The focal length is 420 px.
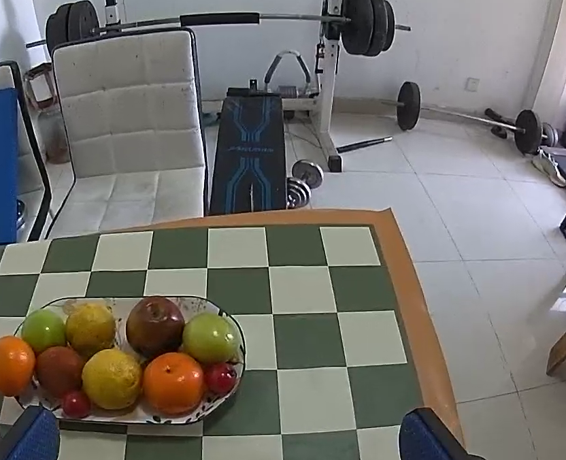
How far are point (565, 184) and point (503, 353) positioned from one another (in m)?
1.403

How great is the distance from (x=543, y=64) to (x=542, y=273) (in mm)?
1456

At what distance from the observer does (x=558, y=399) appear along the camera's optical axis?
3.826 feet

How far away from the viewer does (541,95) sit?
2279 mm

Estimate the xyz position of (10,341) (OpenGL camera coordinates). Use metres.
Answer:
(-0.269, -0.104, -0.342)

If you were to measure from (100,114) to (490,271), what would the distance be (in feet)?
4.978

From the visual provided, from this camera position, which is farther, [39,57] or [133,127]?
[39,57]

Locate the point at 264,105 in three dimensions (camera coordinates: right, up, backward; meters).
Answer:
(-0.077, 0.592, -1.939)

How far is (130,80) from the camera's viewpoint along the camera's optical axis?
1.016 meters

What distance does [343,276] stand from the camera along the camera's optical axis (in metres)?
0.538

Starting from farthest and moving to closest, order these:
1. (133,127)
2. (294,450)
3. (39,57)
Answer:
(39,57), (133,127), (294,450)

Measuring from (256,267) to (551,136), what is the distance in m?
2.582

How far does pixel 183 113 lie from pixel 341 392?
889 millimetres

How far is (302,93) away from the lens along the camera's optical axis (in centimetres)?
216.8

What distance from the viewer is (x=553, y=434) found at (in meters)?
1.073

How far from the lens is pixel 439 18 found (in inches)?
80.06

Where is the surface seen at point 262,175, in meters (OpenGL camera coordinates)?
(-0.076, 0.212, -1.635)

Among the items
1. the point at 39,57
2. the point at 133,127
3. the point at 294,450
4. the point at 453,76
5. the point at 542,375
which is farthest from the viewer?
the point at 453,76

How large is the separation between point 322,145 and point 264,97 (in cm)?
37.1

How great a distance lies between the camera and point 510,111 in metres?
2.474

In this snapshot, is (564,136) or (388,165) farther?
(564,136)

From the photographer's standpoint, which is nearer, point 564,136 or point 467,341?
point 467,341

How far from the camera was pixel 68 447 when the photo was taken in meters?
0.343
